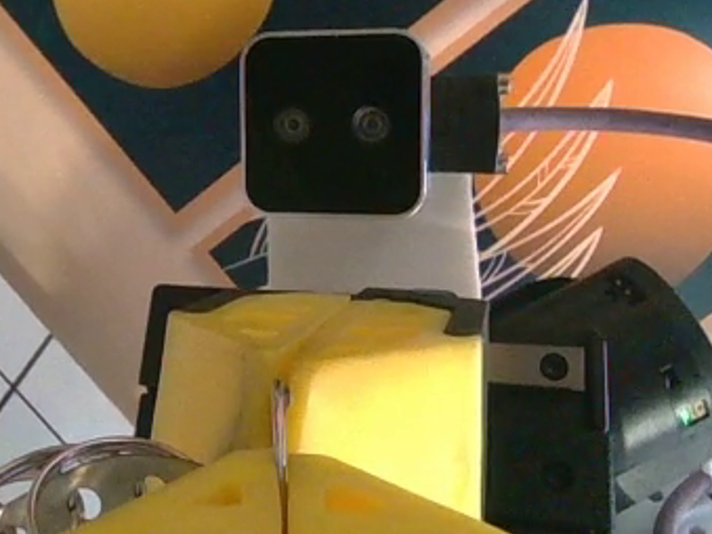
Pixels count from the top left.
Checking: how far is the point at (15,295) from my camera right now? Maybe 58.3 centimetres.
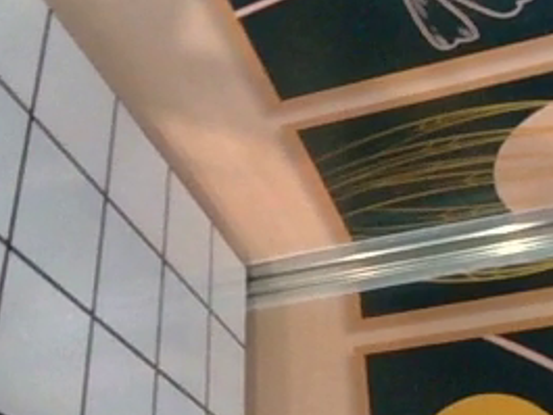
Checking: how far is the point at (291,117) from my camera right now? Maybe 74.9 centimetres.
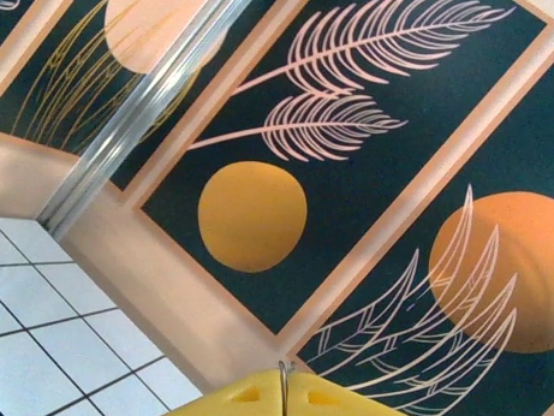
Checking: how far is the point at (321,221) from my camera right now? Maybe 73.6 centimetres.
